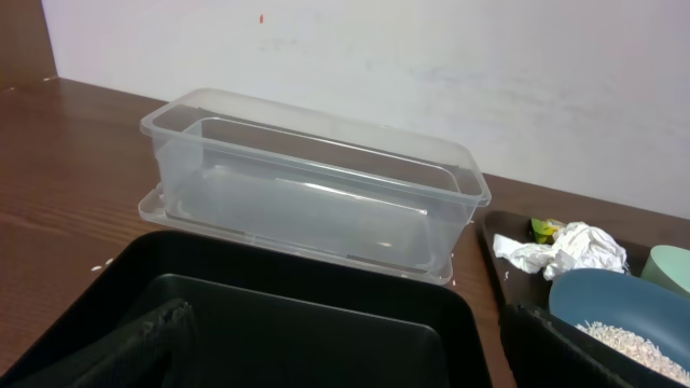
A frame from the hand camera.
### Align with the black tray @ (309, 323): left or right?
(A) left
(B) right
A

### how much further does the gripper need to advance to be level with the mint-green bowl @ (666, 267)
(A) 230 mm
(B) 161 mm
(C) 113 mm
A

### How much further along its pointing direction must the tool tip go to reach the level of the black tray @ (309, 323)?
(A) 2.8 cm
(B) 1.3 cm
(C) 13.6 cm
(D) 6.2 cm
C

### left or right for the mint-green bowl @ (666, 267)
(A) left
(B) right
B

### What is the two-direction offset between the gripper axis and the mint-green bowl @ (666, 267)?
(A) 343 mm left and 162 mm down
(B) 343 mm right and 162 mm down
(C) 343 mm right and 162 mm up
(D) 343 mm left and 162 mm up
B

